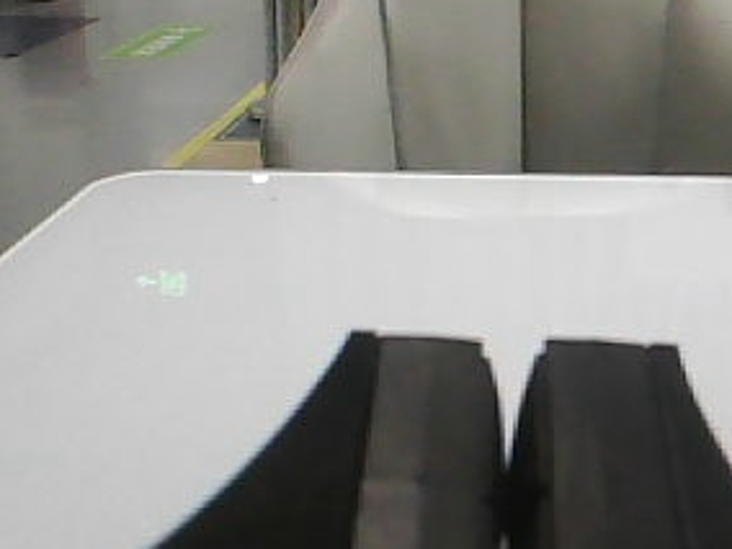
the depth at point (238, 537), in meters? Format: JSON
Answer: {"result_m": 0.085}
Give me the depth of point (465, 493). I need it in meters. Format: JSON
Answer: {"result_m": 0.094}
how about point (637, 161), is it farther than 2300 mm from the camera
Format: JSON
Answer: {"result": false}
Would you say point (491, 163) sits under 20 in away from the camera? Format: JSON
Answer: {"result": false}
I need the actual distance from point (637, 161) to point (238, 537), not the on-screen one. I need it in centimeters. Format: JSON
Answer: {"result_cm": 108.5}
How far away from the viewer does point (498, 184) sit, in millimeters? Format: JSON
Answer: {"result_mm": 890}
